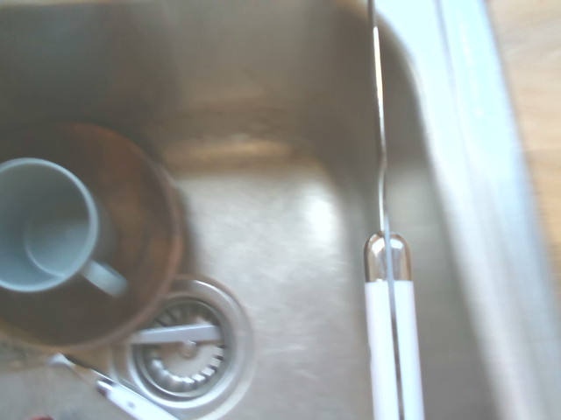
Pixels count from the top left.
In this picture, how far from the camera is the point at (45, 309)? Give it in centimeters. Depth: 42.5 centimeters.
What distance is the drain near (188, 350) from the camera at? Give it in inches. Approximately 16.8 inches.
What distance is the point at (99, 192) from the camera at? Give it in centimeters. 44.1 centimeters.
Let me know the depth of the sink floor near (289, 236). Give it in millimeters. It's roughly 438 millimeters from the lens.
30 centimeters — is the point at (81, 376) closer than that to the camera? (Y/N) N.
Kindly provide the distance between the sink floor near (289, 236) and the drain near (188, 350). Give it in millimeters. ~122 millimeters
